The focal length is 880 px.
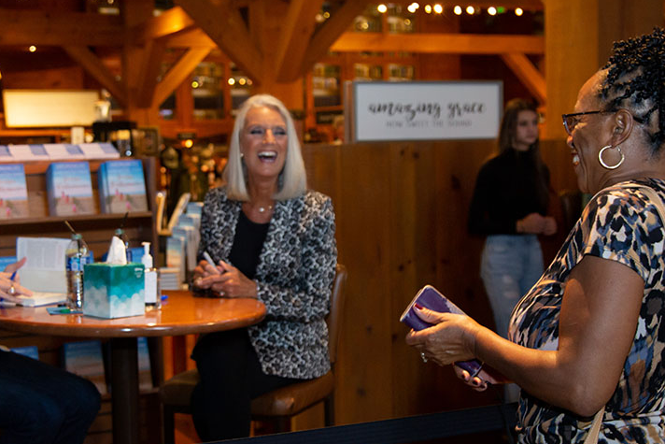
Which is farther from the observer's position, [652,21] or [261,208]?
[652,21]

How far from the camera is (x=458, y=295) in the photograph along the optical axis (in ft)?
14.3

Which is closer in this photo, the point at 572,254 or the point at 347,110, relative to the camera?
the point at 572,254

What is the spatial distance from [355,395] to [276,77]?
5.53 meters

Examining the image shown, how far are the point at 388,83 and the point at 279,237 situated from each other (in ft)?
4.27

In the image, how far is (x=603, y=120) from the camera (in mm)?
1529

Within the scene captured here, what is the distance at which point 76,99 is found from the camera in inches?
529

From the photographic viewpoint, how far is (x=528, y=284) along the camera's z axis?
162 inches

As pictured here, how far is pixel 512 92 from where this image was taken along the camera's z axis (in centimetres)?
1559

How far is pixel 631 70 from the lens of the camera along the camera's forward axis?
151 centimetres

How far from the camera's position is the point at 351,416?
4.14 metres

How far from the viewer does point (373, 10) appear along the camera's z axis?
1494 centimetres

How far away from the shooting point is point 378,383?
4.19 metres

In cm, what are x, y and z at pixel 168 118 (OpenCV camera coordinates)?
(-273, -173, 1468)

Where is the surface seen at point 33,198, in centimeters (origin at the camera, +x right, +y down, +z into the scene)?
(-129, -10, 377)

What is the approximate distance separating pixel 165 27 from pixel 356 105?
771cm

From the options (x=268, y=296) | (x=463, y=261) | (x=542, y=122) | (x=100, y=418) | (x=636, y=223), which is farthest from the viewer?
(x=542, y=122)

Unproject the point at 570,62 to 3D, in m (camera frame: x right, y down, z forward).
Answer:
(1.12, -0.76, 4.24)

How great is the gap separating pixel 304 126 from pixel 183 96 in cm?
220

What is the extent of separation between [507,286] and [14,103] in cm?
1079

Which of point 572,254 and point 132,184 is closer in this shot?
point 572,254

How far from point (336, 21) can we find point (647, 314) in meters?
8.15

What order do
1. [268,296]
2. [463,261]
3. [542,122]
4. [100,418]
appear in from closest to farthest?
[268,296]
[100,418]
[463,261]
[542,122]
